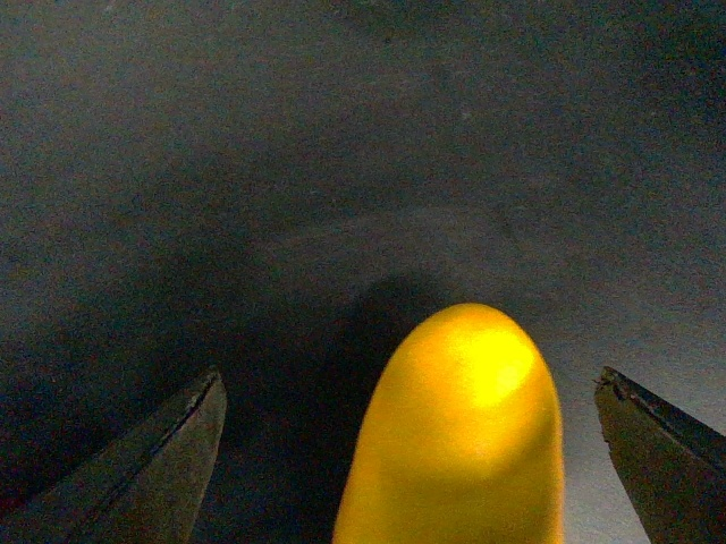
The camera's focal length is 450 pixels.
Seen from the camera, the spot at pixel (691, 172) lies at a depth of 16.8 cm.
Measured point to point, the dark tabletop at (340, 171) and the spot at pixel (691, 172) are 13.2 cm apart.
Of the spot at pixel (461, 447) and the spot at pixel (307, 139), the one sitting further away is the spot at pixel (307, 139).
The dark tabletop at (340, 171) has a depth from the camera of 17.5 cm.
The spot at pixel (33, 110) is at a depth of 19.0 cm.
